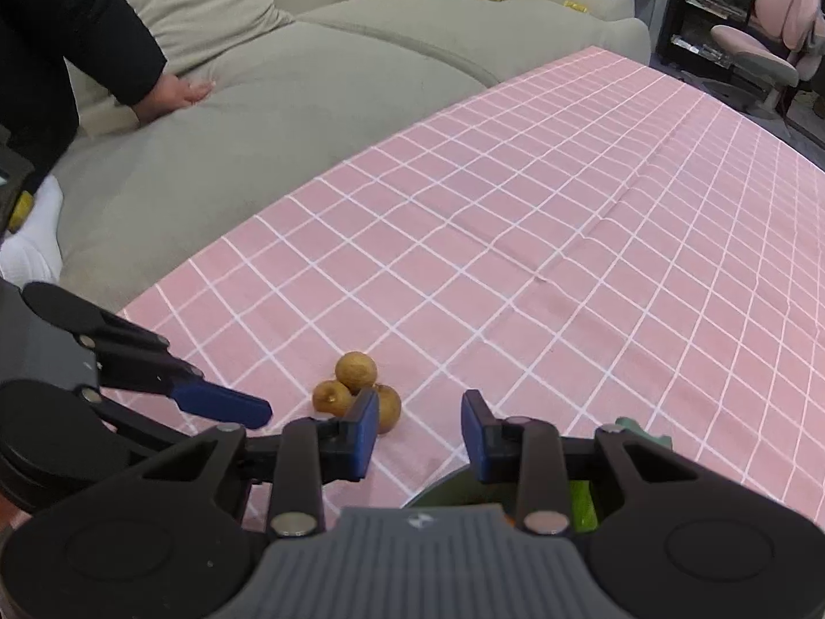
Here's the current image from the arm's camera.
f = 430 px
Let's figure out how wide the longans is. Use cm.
About 2.6 cm across.
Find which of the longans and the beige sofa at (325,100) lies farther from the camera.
Farther: the beige sofa
